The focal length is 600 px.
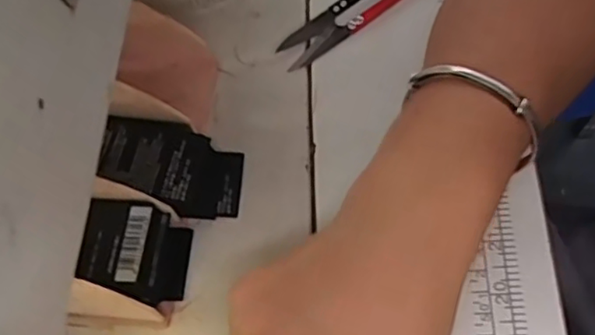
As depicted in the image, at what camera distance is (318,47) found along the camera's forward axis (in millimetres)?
335

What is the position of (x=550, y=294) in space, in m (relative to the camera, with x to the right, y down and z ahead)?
(0.117, 0.058, 0.272)

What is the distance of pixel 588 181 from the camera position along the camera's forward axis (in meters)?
0.549

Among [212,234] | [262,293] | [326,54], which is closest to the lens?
[262,293]

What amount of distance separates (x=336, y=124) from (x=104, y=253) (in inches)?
5.11

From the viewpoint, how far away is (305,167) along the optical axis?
1.020ft

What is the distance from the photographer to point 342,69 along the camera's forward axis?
0.322 m

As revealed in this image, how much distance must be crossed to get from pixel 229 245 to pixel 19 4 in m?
0.190

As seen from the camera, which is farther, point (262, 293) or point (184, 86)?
point (184, 86)

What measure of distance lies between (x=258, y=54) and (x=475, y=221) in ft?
0.543

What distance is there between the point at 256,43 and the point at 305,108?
0.050 metres

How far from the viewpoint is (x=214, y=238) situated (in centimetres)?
29.7

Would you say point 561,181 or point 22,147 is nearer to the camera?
point 22,147

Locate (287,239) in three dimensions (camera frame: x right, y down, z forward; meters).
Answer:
(-0.005, 0.035, 0.292)

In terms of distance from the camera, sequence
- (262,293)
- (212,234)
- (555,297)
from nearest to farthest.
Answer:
(262,293) → (555,297) → (212,234)

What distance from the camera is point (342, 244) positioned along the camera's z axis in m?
0.228

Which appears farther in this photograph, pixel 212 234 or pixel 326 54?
pixel 326 54

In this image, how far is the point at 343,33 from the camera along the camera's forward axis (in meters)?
0.335

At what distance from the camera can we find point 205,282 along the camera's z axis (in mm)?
289

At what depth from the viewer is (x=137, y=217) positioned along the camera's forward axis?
0.872 ft

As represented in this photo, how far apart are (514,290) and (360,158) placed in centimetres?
9.7

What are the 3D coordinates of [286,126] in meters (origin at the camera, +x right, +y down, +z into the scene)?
(-0.006, -0.022, 0.321)
